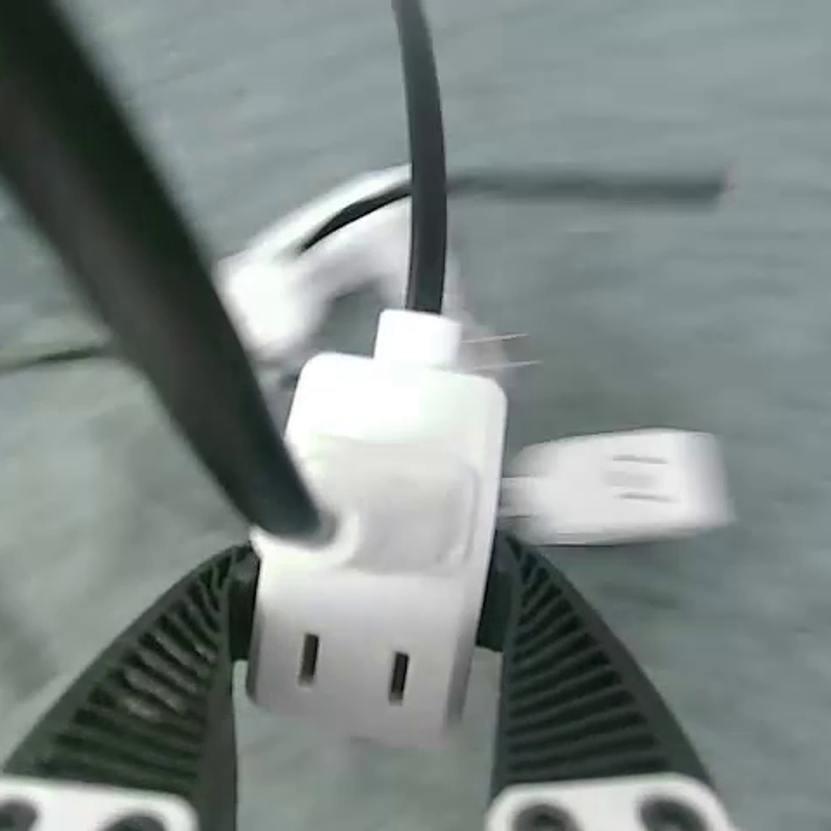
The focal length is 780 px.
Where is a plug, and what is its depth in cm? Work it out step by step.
Pixel: (636, 485)
Endpoints: (610, 435), (622, 540)
Size in pixels = √((622 - 610)² + (540 - 435)²) = 106 px
True size ≈ 3.1 cm
Depth = focal length · true size / size in pixels = 780 · 3.1 / 106 = 22.8 cm
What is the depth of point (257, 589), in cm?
11.3
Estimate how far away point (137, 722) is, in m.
0.08
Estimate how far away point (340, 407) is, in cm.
11.5
